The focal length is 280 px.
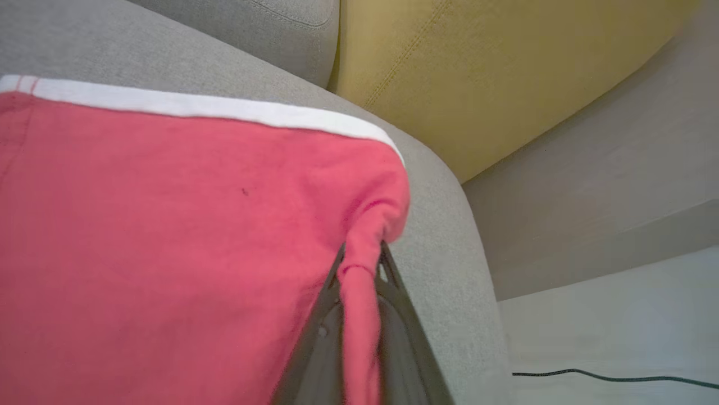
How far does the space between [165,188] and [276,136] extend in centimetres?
7.9

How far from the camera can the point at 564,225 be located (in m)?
0.424

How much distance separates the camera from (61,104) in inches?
5.84

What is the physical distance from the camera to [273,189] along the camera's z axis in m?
0.178

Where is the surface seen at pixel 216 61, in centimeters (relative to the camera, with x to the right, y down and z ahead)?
(-11.8, -13.4, 22.4)

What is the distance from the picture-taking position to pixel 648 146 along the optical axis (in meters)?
0.347

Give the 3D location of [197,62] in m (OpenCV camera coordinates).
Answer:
(-0.127, -0.127, 0.212)

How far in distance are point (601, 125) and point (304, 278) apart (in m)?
0.494

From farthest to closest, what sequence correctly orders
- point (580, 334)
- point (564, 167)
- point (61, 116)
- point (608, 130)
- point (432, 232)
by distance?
point (580, 334) > point (564, 167) > point (608, 130) > point (432, 232) > point (61, 116)

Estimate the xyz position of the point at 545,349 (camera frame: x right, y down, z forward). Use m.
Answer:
(0.405, 0.272, 0.596)

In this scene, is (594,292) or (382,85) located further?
(594,292)

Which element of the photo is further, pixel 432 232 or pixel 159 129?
pixel 432 232

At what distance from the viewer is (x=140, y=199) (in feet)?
0.475

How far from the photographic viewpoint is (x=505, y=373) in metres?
0.231

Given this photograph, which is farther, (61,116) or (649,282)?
(649,282)

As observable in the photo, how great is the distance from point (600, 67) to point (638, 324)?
1.531 ft

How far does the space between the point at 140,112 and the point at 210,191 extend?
2.76 inches

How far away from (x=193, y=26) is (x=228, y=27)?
39 millimetres

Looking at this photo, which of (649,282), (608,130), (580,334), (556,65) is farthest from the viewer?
(580,334)

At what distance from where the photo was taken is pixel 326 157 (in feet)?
0.619

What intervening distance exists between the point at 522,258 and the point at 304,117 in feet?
1.448

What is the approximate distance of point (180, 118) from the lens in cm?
17.8

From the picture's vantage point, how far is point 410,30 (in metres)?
0.329
